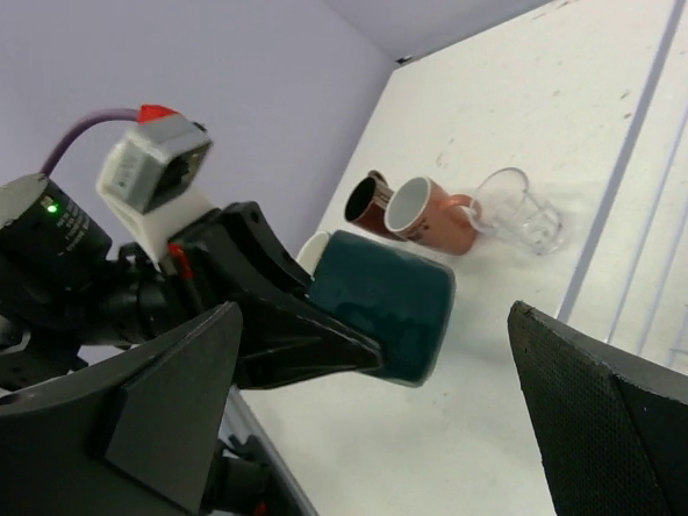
How far past the fingertips, in the pointing direction, is the salmon-pink cup located at (431, 216)? In mm, please. Roughly is fine.
Answer:
Projected onto the approach axis, the distance from the fingertips to the salmon-pink cup located at (431, 216) comes to 235 millimetres.
fingertips—the dark cup located at (367, 200) distance? In mm, please. Roughly is fine.
Answer:
Right now, the dark cup located at (367, 200) is 447 millimetres from the gripper tips.
How far is the salmon-pink cup located at (431, 216) laterally from where the fingertips are? In mm, please. Roughly is fine.
Answer:
Laterally, the salmon-pink cup located at (431, 216) lies away from the gripper tips by 56 millimetres to the right.
